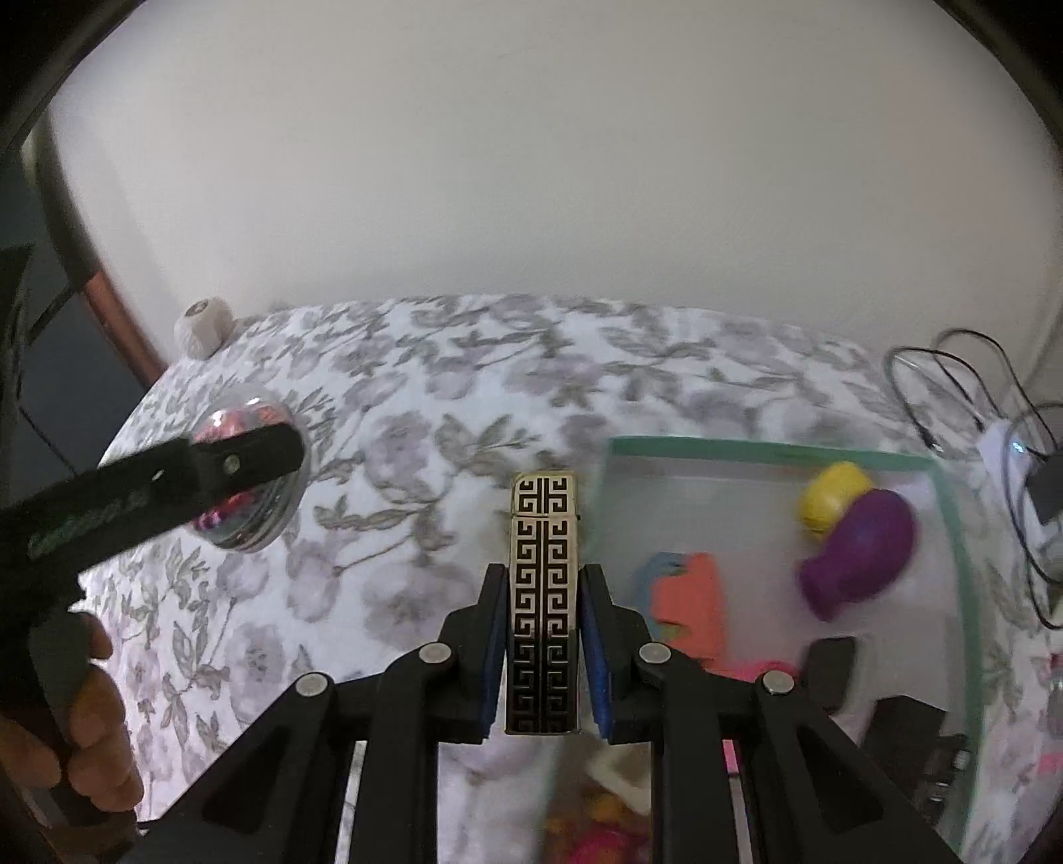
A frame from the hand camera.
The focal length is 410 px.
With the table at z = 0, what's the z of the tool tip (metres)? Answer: I'd estimate 0.078 m.
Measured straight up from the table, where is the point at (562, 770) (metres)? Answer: It's 0.023 m up.
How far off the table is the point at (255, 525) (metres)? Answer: Its height is 0.111 m.
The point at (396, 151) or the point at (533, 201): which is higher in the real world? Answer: It's the point at (396, 151).
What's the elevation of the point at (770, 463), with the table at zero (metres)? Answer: It's 0.016 m up.
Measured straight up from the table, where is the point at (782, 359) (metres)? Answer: Its height is 0.000 m.
